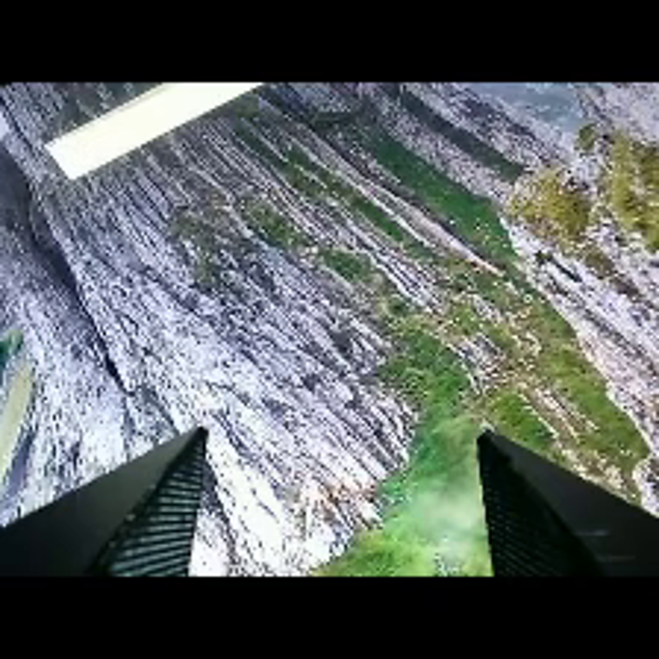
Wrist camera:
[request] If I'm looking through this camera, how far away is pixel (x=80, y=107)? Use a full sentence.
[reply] Pixel (x=80, y=107) sits 69.4cm from the camera.
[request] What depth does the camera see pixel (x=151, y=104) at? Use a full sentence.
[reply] Measured from the camera, pixel (x=151, y=104) is 69.2cm away.
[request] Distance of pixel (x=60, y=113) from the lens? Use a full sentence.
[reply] The photo places pixel (x=60, y=113) at a depth of 69.0cm.
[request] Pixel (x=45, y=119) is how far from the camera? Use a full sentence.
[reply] In this image, the depth of pixel (x=45, y=119) is roughly 68.5cm.
